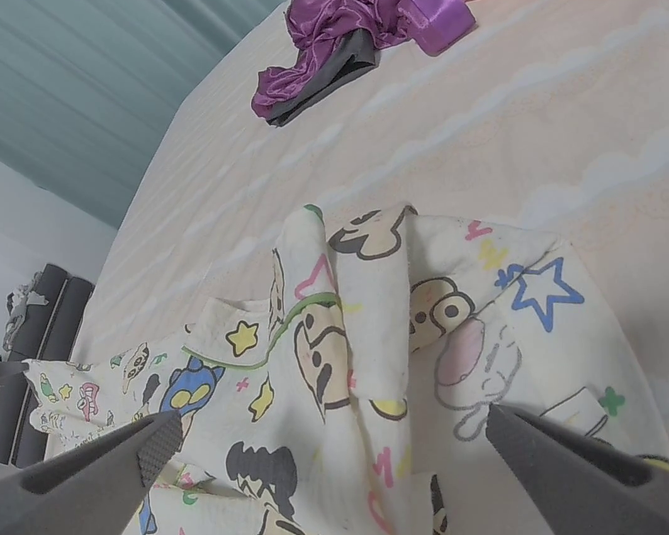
farther one between the spot at (594, 96) and the spot at (516, 527): the spot at (594, 96)
closer to camera (the spot at (180, 38) vs the spot at (391, 4)): the spot at (391, 4)
the spot at (89, 347) depth: 481 mm
depth of the spot at (364, 171): 201 mm
the spot at (211, 274) camera depth: 271 mm
